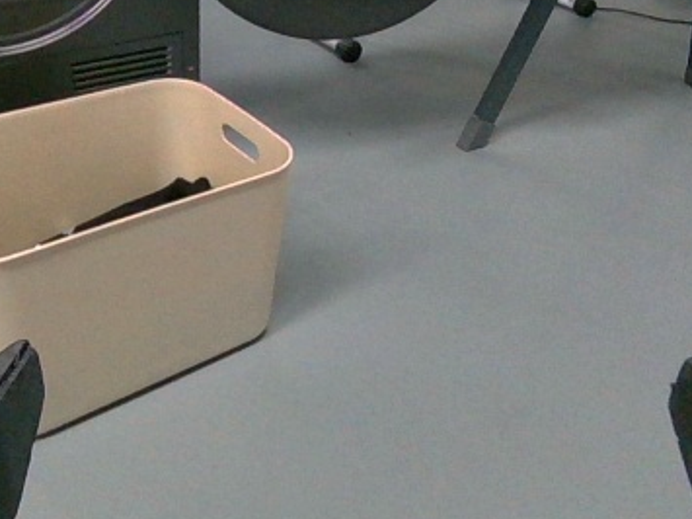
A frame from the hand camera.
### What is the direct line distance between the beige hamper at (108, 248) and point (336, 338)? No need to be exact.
about 14 inches

